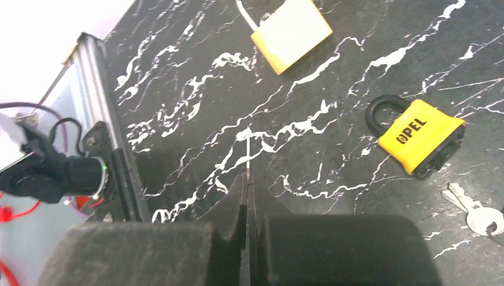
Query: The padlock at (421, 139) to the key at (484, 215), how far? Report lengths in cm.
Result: That's roughly 6.8 cm.
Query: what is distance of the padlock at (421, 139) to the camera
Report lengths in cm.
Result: 18.1 cm, roughly.
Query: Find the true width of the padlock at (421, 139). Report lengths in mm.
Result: It's about 46 mm across.
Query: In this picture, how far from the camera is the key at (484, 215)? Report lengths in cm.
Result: I'd estimate 17.8 cm.
